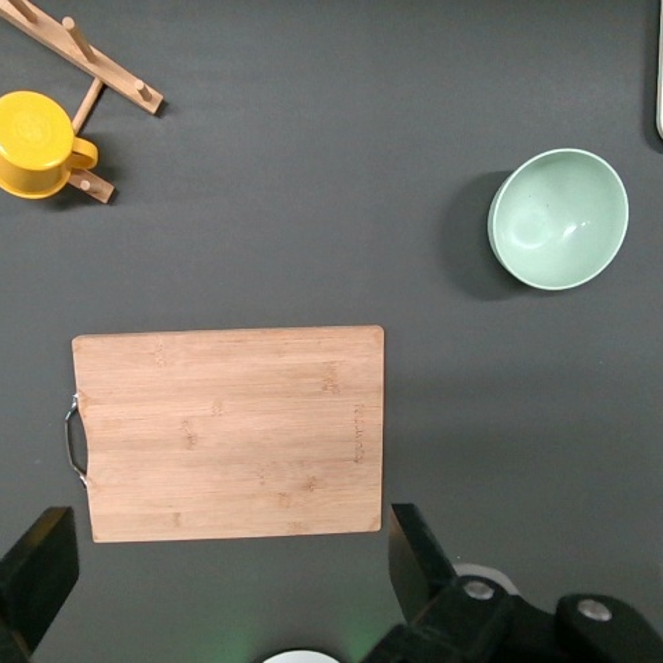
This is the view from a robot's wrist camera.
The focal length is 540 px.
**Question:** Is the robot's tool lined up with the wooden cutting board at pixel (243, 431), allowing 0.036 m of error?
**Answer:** No

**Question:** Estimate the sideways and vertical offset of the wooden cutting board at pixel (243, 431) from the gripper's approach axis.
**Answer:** The sideways and vertical offset from the gripper's axis to the wooden cutting board at pixel (243, 431) is 1.7 cm to the left and 7.8 cm down.

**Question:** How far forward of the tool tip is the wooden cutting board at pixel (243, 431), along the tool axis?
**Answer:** The wooden cutting board at pixel (243, 431) is 41.8 cm ahead.

